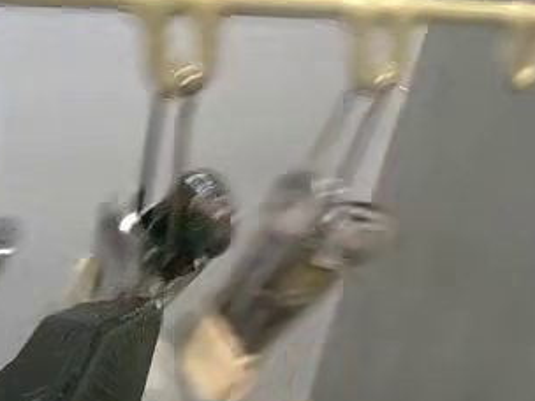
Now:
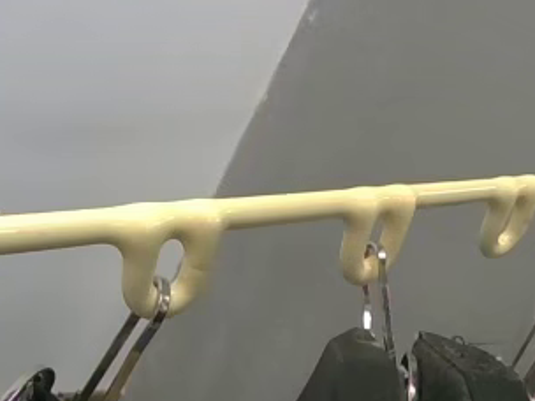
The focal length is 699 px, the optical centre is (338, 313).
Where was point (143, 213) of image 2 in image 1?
moved
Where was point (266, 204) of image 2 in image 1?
moved
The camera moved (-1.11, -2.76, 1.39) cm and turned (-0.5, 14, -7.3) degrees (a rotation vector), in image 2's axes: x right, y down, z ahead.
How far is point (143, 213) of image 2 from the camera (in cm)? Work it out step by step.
Same point in image 1: it moved, so can't triangulate
Estimated depth ≈ 10.7 cm
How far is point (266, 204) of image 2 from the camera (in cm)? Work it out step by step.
Same point in image 1: it moved, so can't triangulate
Estimated depth ≈ 12.1 cm
